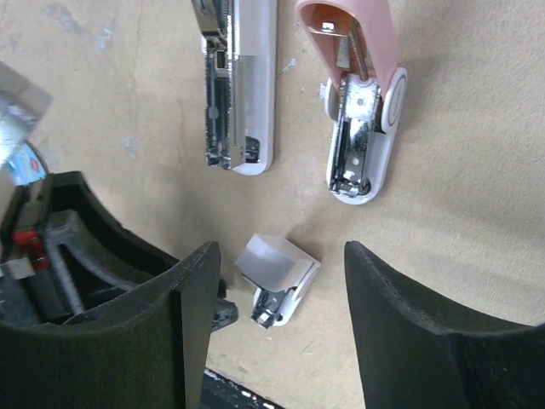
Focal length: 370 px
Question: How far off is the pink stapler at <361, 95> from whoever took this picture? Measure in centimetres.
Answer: 15.0 cm

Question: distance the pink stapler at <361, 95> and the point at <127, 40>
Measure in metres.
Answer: 0.161 m

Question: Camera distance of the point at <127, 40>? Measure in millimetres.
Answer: 233 mm

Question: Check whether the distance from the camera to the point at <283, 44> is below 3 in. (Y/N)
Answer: N

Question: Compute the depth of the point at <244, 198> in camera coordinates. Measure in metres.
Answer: 0.227 m

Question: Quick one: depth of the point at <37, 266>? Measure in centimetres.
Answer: 15.4 cm

